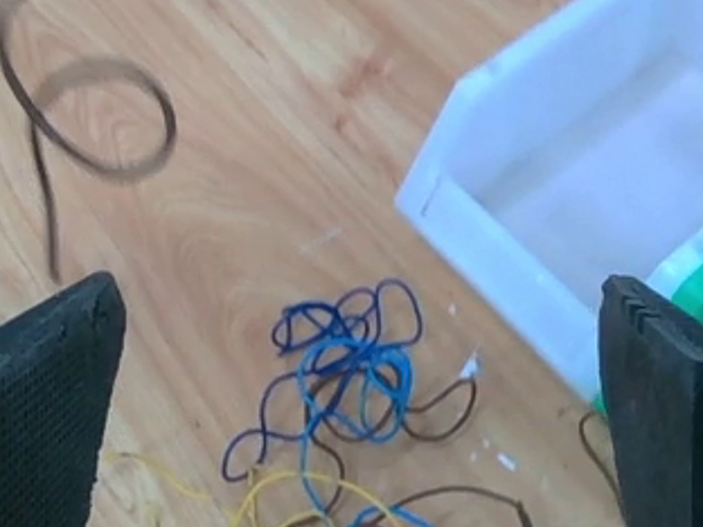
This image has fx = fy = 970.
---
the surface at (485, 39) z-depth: 50 centimeters.
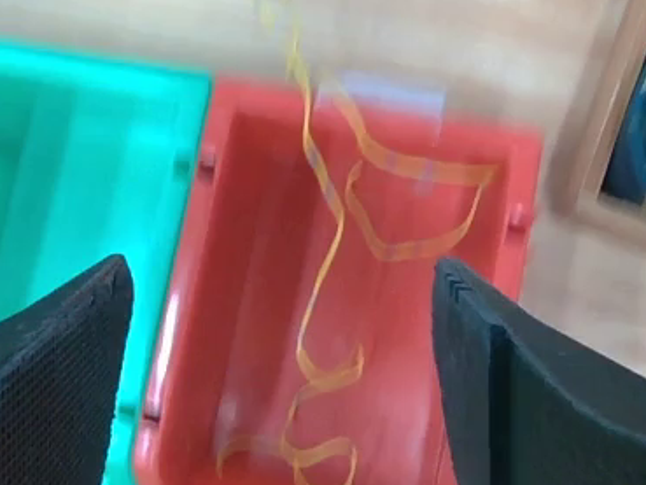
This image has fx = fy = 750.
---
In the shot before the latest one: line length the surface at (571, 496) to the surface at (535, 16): 25 centimeters.
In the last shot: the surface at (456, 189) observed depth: 33 centimeters.
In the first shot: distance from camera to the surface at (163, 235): 47 centimeters.
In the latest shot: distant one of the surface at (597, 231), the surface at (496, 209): The surface at (597, 231).
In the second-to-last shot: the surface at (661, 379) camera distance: 11 centimeters.
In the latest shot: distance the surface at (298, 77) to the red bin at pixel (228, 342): 12 centimeters.
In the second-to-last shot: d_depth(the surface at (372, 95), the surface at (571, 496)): 10 centimeters.
